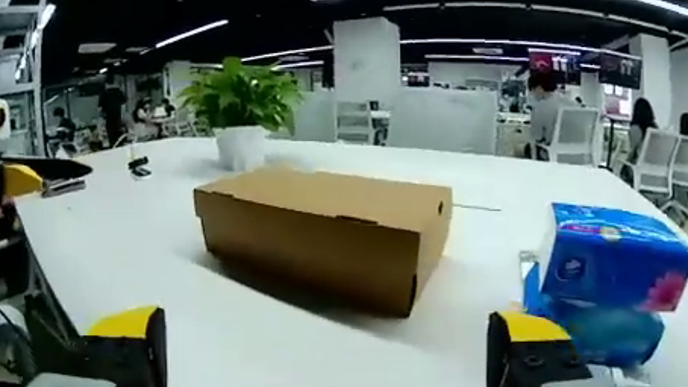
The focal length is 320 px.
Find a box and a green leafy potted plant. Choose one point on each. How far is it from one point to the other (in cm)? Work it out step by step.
Box: at (356, 240), depth ≈ 27.9 cm
Green leafy potted plant: at (241, 100), depth ≈ 84.1 cm
Difference in the image plane ≈ 34.7 cm
Depth difference = 84.1 − 27.9 = 56.2 cm
Straight-line distance = √(difference in the image plane² + depth difference²) = √(34.7² + 56.2²) = 66.0 cm
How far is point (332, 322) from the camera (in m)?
0.28
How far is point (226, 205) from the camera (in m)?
0.36
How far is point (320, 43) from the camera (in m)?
5.21
